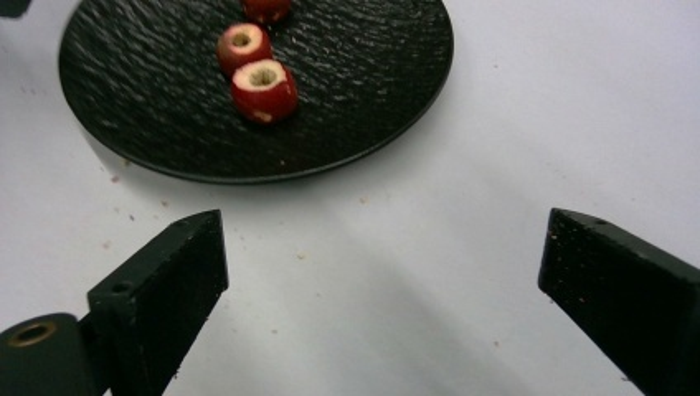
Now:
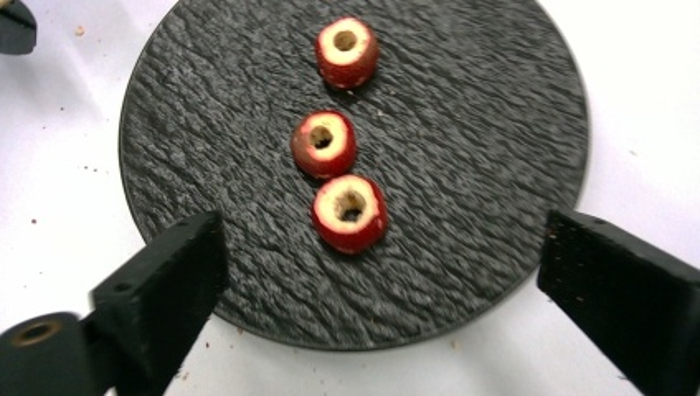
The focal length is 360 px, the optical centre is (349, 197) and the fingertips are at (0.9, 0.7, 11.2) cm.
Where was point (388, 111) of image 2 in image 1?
[301, 39]
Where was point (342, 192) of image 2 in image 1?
[256, 69]
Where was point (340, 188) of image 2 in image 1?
[255, 67]
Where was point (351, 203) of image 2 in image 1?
[264, 77]
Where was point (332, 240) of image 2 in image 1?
[247, 101]
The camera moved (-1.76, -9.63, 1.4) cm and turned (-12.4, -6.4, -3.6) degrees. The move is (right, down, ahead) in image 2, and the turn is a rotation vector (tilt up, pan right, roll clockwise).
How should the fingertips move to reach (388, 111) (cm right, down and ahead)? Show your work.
Same point in image 1: (301, 39)
Lens distortion: small
Corrected for the turn = (301, 39) rotated by (12.4, 6.4, 3.6) degrees = (352, -66)
Shift in y = -66 - 111 = -177 px
Pixels from centre = -66 - 197 = -263 px
Depth = (focal length · move down - pixels from centre · move ahead) / shift = (360 · (-9.63) - (-263) · 1.4) / (-177) = (-3466.8 - (-368.2)) / (-177) = -3098.6 / (-177) = 17.5 cm
Right of the camera = (x - centre x) · depth / focal length = (388 - 349) · 17.5 / 360 = 1.9 cm
Down from the camera = (y - centre y) · depth / focal length = (111 - 197) · 17.5 / 360 = -4.2 cm
Offset = (right, down, depth) - fingertips = (1.9, -4.2, 17.5) - (0.9, 0.7, 11.2) = (1.0, -4.9, 6.3) cm
If I closed now, would that point be between the fingertips? no
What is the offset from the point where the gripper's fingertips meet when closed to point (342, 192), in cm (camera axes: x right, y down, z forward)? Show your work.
Same point in image 1: (256, 69)
Lens distortion: small
Corrected for the turn = (256, 69) rotated by (12.4, 6.4, 3.6) degrees = (302, -29)
Shift in y = -29 - 192 = -221 px
Pixels from centre = -29 - 197 = -226 px
Depth = (focal length · move down - pixels from centre · move ahead) / shift = (360 · (-9.63) - (-226) · 1.4) / (-221) = (-3466.8 - (-316.4)) / (-221) = -3150.4 / (-221) = 14.3 cm
Right of the camera = (x - centre x) · depth / focal length = (342 - 349) · 14.3 / 360 = -0.3 cm
Down from the camera = (y - centre y) · depth / focal length = (192 - 197) · 14.3 / 360 = -0.2 cm
Offset = (right, down, depth) - fingertips = (-0.3, -0.2, 14.3) - (0.9, 0.7, 11.2) = (-1.2, -0.9, 3.1) cm
If I closed now, would that point be between the fingertips? no
